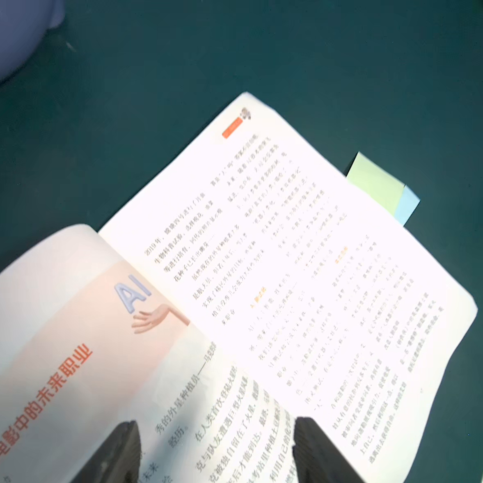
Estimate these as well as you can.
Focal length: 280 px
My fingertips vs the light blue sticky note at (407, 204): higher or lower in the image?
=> lower
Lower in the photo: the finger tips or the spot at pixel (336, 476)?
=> the spot at pixel (336, 476)
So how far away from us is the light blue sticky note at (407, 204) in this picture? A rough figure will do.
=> 24cm
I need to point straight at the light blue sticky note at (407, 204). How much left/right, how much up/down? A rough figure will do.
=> right: 17cm; up: 2cm
